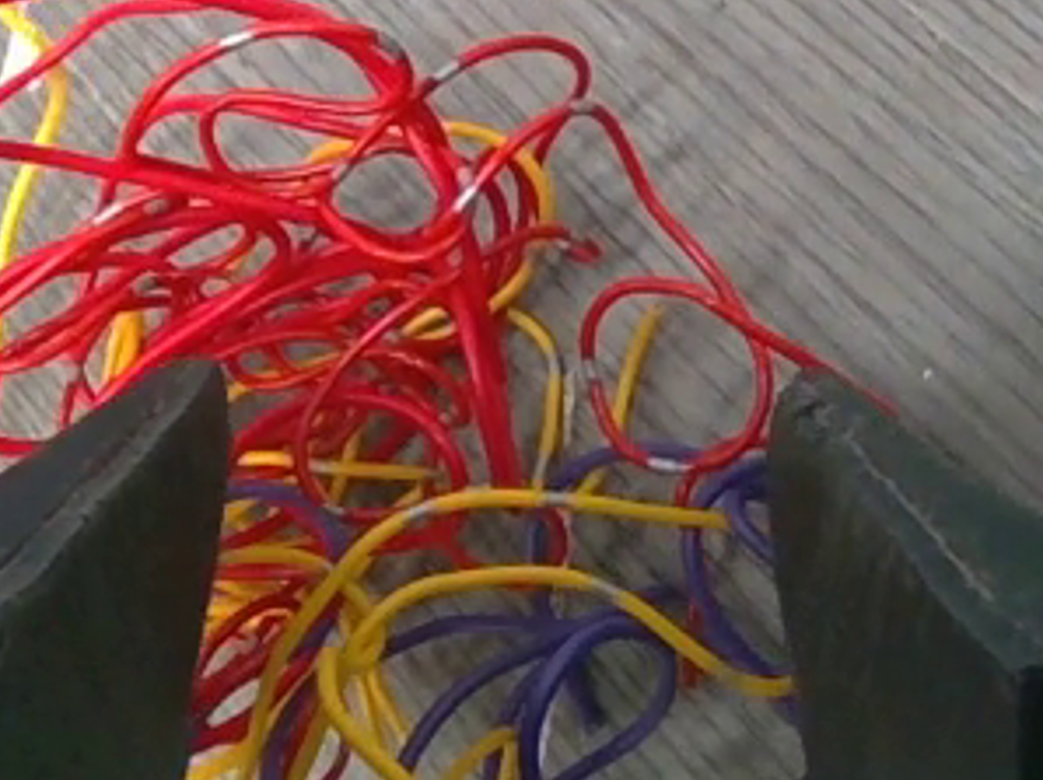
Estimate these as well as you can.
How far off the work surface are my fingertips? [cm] I'd estimate 3.0 cm.
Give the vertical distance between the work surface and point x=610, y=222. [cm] Its height is 0.0 cm.
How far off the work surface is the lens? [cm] It's 16.8 cm up.
